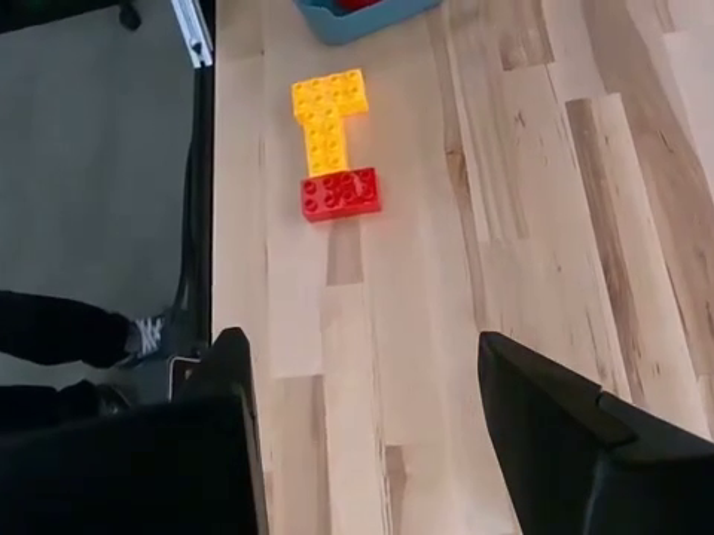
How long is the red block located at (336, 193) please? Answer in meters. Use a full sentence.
Taking its longest dimension, the red block located at (336, 193) measures about 0.063 m.

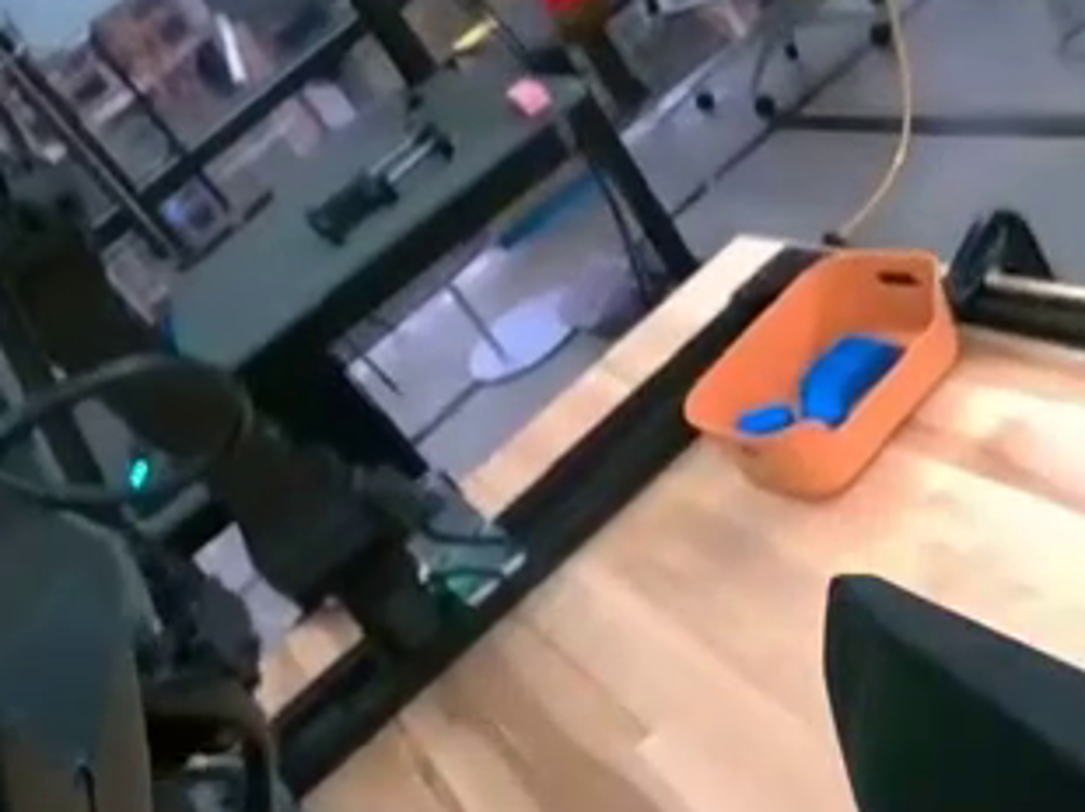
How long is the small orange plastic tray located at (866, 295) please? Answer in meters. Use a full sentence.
Taking its longest dimension, the small orange plastic tray located at (866, 295) measures about 0.165 m.

